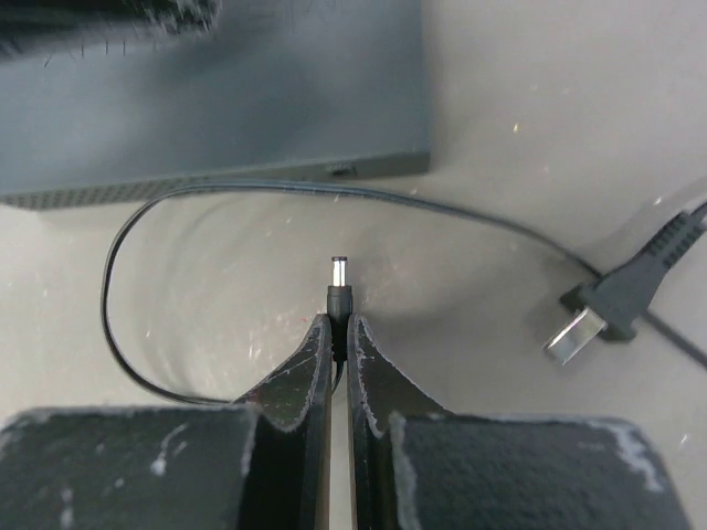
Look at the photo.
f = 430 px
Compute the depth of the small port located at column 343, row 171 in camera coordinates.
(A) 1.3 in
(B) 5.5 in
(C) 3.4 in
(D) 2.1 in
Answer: B
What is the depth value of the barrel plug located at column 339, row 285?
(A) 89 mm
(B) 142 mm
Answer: B
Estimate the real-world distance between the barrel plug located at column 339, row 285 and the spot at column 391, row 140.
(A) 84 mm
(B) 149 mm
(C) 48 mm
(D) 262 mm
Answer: C
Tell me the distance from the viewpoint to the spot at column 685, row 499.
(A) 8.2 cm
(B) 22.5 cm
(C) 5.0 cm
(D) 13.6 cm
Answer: D
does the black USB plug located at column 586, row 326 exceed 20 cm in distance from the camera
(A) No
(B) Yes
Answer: A
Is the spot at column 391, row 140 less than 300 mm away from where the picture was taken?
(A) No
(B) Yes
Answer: B
